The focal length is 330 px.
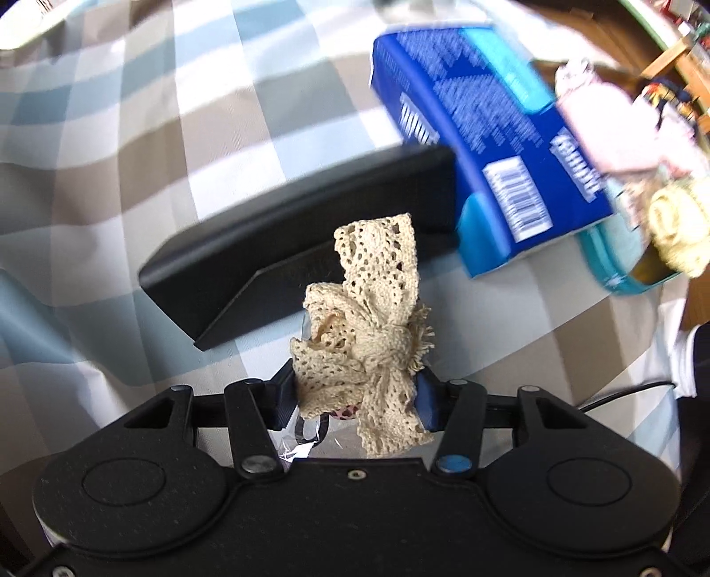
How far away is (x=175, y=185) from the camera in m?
0.198

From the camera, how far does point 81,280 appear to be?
173 mm

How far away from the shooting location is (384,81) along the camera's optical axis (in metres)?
0.179

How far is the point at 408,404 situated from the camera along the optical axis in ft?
0.404

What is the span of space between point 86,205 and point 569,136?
0.342m

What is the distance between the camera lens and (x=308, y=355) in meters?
0.126

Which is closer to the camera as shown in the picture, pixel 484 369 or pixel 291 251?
pixel 291 251

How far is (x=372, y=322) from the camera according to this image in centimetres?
12.5

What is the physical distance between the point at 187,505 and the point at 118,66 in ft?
1.274

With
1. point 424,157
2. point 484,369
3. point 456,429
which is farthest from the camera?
point 484,369

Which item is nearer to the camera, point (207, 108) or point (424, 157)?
point (424, 157)

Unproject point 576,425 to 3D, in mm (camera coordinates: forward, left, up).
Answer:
(70, -60, -37)

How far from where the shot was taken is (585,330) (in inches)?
7.71

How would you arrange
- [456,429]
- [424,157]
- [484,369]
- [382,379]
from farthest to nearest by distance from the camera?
1. [484,369]
2. [424,157]
3. [382,379]
4. [456,429]

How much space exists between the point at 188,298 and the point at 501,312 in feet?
0.596

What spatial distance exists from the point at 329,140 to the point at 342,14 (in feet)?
0.482

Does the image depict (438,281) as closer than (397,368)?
No

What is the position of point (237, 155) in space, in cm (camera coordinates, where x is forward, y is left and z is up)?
(20.2, 8.2, 9.1)

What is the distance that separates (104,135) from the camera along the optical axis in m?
0.203

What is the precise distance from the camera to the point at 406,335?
0.126m

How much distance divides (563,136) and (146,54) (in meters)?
0.369

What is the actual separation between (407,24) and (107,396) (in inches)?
14.18

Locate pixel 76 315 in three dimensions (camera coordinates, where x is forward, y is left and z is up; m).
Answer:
(0.163, 0.191, -0.018)
